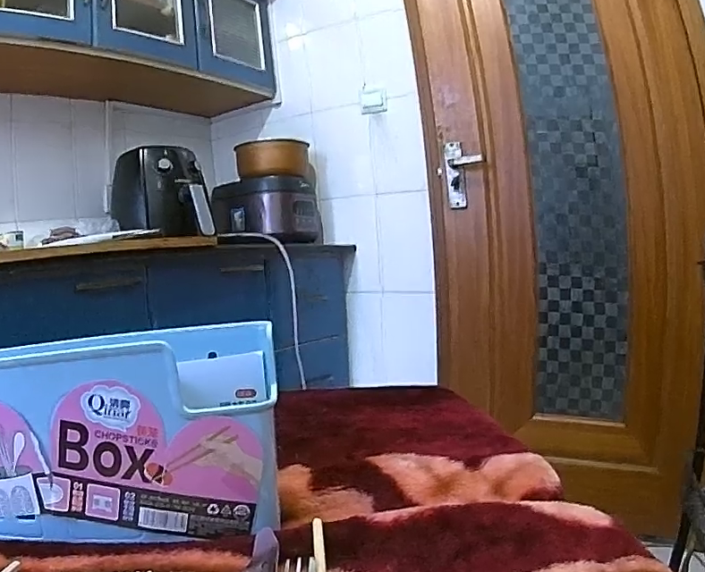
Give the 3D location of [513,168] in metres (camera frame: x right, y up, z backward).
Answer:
(0.426, 0.324, -1.388)

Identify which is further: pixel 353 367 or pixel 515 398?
pixel 353 367

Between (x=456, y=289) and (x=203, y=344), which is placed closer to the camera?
(x=203, y=344)

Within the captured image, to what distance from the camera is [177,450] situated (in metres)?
0.255

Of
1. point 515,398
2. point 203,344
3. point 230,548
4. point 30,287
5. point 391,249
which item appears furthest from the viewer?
point 391,249

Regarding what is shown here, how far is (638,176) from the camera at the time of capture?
127.3 centimetres

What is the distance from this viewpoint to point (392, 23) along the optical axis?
1582mm

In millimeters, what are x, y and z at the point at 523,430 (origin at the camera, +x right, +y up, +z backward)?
(474, -365, -1408)

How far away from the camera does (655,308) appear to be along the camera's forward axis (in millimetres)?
1270

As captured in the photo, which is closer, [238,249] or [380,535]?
[380,535]

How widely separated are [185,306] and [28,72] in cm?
76.1

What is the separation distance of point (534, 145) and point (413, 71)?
43.2 centimetres

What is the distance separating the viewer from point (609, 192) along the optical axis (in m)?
1.311

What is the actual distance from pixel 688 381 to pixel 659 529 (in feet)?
1.337

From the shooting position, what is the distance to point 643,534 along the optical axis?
1.253 meters

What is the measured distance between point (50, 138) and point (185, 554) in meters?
1.462

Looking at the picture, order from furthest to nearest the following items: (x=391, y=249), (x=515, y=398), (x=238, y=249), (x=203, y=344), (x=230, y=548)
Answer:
(x=391, y=249)
(x=515, y=398)
(x=238, y=249)
(x=203, y=344)
(x=230, y=548)

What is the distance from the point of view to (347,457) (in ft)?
1.238

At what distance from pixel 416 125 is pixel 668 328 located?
88.1 centimetres

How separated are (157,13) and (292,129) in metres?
0.600

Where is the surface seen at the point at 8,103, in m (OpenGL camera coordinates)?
(-0.881, 0.565, -1.237)

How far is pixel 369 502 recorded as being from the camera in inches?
12.64

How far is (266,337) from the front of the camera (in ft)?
1.028
